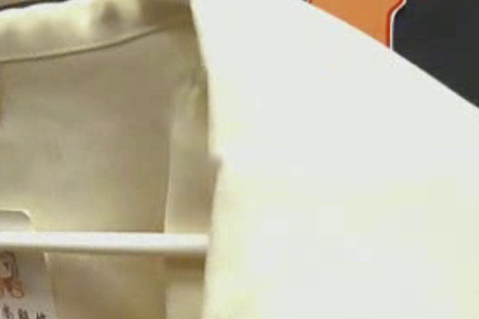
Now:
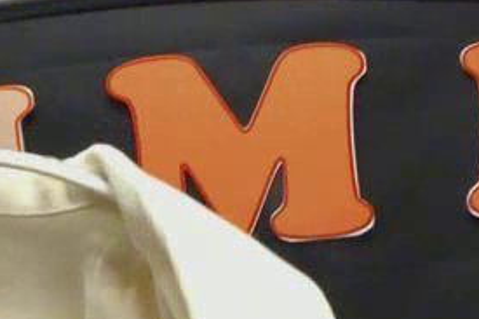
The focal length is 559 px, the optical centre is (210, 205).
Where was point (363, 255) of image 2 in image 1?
hidden
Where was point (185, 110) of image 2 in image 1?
hidden
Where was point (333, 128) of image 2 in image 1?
hidden
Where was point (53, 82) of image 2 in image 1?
hidden
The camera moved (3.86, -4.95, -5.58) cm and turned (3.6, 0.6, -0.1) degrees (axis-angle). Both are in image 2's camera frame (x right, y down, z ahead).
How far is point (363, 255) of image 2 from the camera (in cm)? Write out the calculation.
In image 1: hidden, so can't triangulate
Depth ≈ 84.5 cm
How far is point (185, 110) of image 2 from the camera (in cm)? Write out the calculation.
In image 1: hidden, so can't triangulate
Depth ≈ 81.2 cm
